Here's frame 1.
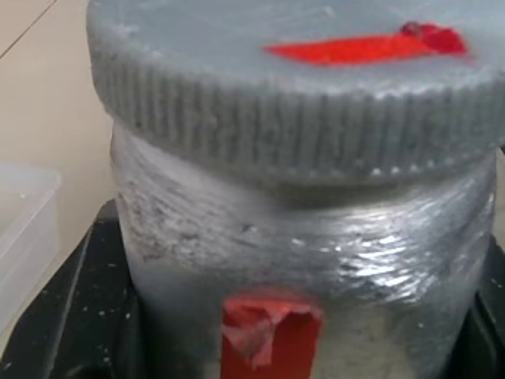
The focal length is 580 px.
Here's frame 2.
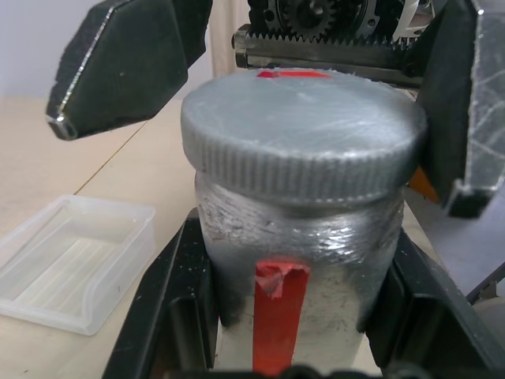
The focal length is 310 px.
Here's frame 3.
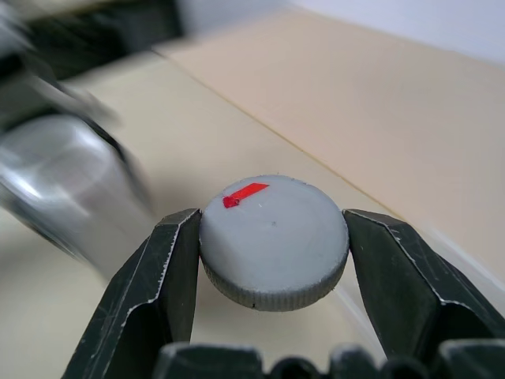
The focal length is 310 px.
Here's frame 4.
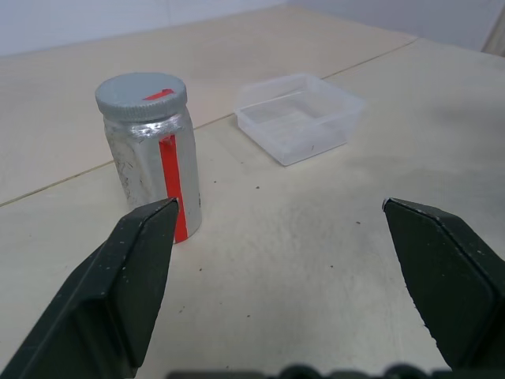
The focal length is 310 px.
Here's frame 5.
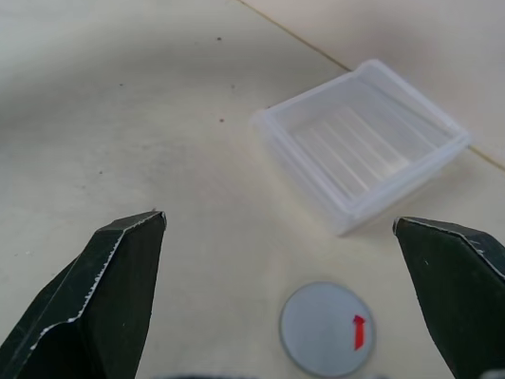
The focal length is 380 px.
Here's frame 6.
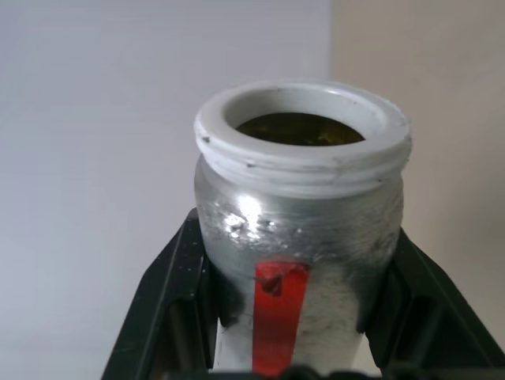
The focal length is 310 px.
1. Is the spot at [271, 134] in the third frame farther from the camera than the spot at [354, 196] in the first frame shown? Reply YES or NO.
YES
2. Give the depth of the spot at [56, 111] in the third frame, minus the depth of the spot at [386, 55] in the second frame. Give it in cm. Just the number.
6.6
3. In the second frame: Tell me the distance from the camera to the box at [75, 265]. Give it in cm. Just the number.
26.5
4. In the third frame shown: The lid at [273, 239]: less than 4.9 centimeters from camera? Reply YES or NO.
NO
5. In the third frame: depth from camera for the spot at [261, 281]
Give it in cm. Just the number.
8.2
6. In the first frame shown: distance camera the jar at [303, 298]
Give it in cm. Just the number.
5.8
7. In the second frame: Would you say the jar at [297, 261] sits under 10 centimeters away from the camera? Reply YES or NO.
YES
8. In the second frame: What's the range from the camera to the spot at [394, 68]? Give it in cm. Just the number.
10.1
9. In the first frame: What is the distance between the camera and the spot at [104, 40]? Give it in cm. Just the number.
5.5
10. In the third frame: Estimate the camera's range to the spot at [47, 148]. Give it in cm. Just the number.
14.8
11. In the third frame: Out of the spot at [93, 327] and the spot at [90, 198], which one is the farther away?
spot at [90, 198]
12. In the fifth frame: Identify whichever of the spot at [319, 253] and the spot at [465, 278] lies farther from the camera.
spot at [319, 253]
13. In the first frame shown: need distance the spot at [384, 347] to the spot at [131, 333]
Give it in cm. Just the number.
2.7
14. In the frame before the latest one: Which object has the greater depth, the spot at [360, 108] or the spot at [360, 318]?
spot at [360, 108]
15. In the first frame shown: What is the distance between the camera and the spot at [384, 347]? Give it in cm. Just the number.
6.2
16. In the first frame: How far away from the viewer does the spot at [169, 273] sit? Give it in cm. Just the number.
6.1
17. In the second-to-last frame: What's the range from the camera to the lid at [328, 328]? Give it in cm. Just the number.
18.3
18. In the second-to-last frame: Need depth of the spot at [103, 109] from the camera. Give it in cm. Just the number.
26.5
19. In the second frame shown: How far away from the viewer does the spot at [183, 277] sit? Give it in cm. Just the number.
6.3
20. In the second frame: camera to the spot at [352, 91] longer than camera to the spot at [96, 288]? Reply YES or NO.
NO
